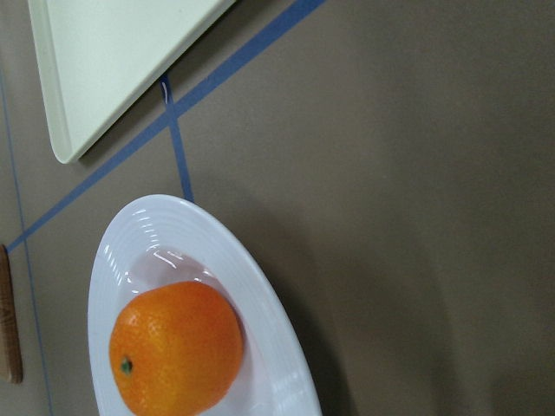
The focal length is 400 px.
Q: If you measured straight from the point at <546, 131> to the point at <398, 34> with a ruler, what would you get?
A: 63 mm.
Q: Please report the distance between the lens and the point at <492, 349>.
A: 139 mm.
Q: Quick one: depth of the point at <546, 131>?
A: 124 mm.
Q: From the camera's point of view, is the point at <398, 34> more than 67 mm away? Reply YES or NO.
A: YES.
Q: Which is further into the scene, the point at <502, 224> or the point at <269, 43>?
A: The point at <269, 43>.
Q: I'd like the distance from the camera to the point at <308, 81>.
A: 182 mm.
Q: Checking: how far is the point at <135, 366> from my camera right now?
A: 184 mm.
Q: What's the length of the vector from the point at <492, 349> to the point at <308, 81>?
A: 130 mm.
